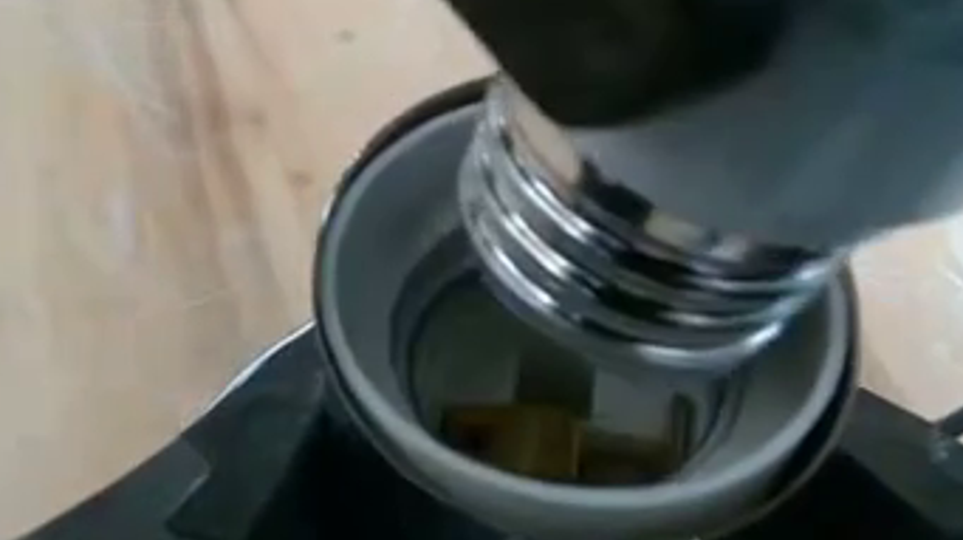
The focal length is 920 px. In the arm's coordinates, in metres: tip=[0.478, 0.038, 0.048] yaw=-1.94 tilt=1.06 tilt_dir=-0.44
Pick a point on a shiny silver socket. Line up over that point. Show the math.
Shiny silver socket: pixel (673, 292)
Spot straight below the gripper: (480, 533)
Gap right in the image ≈ -0.001 m
Gap up in the image ≈ -0.019 m, after correcting for the viewing angle (in raw pixels, the point is above the landing spot)
Image right, in the arm's axes = (cos(yaw), sin(yaw)) = (cos(-1.94), sin(-1.94)) = (-0.361, -0.933)
Image up, in the arm's axes = (-sin(yaw), cos(yaw)) = (0.933, -0.361)
Move = gap right × image right + gap up × image up = -0.001 × (-0.361, -0.933) + (-0.019) × (0.933, -0.361) = (-0.017, 0.008) m
Target = tip + move = (0.478, 0.038) + (-0.017, 0.008) = (0.461, 0.046) m
Length of the move = √((-0.017)² + 0.008²) = 0.019 m
Lined up before the move (within 0.02 m)? 0.019 < 0.02, so yes
